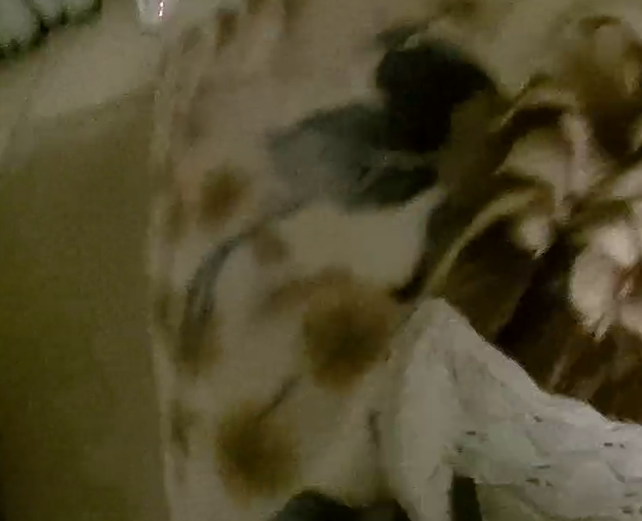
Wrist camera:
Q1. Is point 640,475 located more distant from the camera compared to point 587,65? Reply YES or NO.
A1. NO.

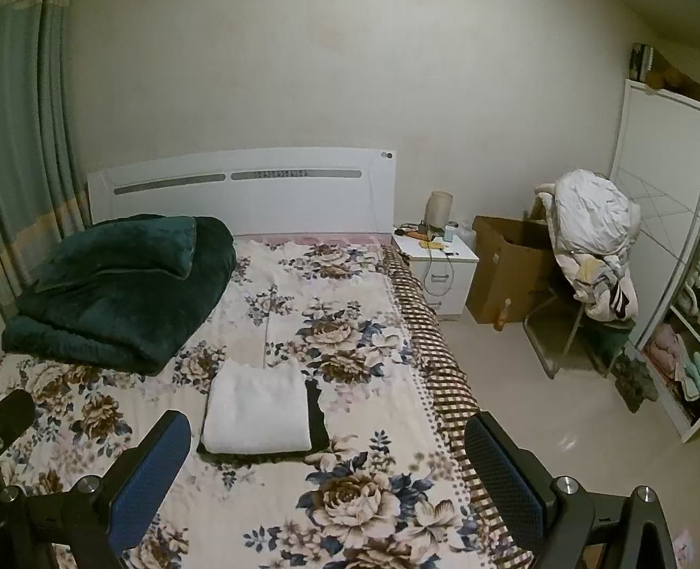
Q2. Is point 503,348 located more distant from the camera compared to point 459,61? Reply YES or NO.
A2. YES.

